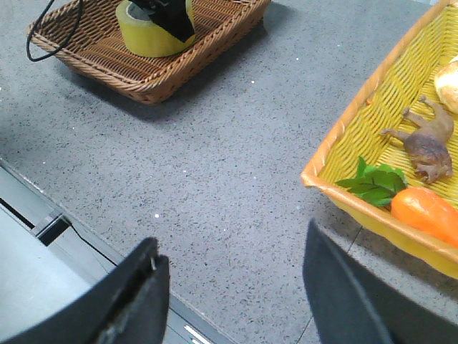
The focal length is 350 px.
Prompt: Locate the tape with one point.
Response: 147,36

Prompt: Is the toy animal at pixel 426,144 inside 0.2 metres of the manipulator's finger tips? (Y/N)
Response: N

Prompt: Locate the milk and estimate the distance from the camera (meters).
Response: I'd need a view that shows the milk, and this one doesn't.

Prompt: What's the left-right separation from the fingertips to the yellow basket at pixel 350,129? Tell me briefly.
Response: Just about 0.117 metres right.

